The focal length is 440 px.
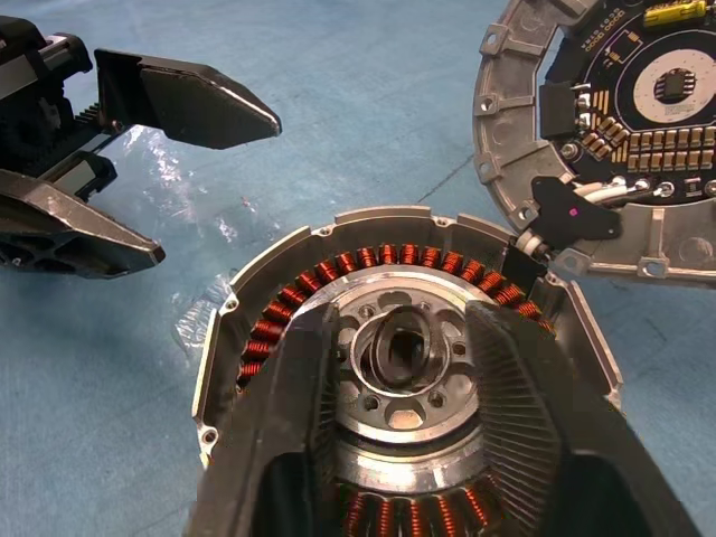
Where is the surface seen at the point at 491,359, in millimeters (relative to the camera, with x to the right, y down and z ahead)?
(26, 17, 82)

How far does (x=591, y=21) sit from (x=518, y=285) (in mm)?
68

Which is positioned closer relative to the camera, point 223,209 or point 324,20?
point 223,209

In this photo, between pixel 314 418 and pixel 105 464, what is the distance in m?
0.096

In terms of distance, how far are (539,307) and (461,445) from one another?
47 mm

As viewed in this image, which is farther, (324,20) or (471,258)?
(324,20)

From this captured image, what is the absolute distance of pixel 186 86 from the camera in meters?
0.149

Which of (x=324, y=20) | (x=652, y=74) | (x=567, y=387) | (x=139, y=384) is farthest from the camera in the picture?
(x=324, y=20)

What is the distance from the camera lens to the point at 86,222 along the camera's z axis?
4.22 inches

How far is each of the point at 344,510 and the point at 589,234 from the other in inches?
3.29

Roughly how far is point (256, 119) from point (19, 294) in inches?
4.57

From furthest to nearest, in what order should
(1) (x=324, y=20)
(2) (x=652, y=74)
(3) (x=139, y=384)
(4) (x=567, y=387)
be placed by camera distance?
(1) (x=324, y=20) > (3) (x=139, y=384) > (2) (x=652, y=74) > (4) (x=567, y=387)

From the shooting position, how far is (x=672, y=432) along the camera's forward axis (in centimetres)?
11.7

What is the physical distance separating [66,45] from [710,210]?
7.78 inches

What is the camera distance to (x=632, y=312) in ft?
0.465

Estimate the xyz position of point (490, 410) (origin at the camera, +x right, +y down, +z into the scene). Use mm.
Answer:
(26, 26, 82)

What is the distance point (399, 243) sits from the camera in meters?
0.125

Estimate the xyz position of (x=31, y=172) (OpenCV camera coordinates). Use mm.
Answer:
(-108, -33, 149)

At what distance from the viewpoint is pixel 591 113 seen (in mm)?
110

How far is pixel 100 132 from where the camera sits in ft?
0.563

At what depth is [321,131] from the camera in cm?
22.9

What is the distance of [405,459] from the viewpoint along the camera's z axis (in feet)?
0.286

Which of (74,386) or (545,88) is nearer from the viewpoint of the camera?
(545,88)
